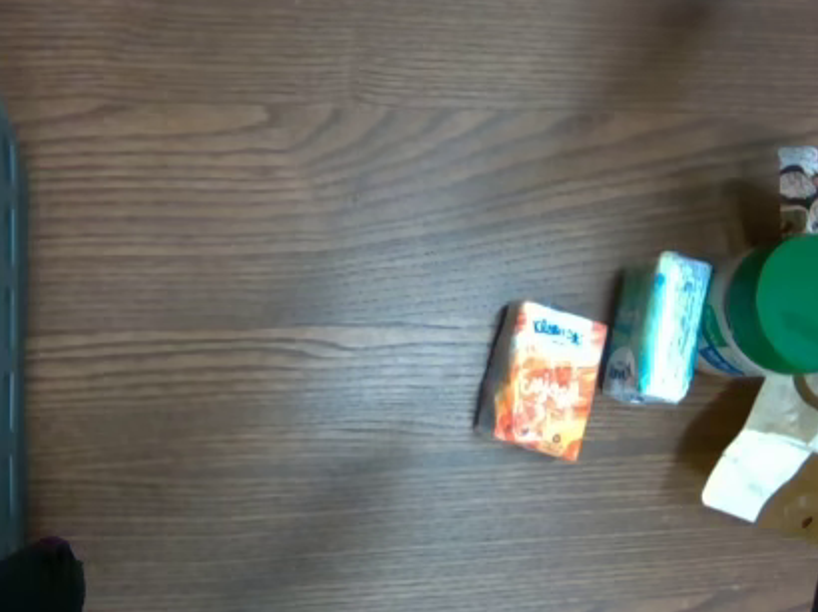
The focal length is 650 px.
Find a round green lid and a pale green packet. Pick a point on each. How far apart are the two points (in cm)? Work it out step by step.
Round green lid: pixel (803, 288), depth: about 30.0 cm
Pale green packet: pixel (665, 286), depth: about 32.4 cm
Gap in the image plane: about 5.6 cm
Depth gap = 32.4 - 30.0 = 2.4 cm
Straight-line distance = sqrt(gap in the image plane^2 + depth gap^2) = sqrt(5.6^2 + 2.4^2) = 6.1 cm
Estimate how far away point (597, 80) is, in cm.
38.4
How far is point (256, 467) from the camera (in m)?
0.339
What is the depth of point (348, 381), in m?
0.349
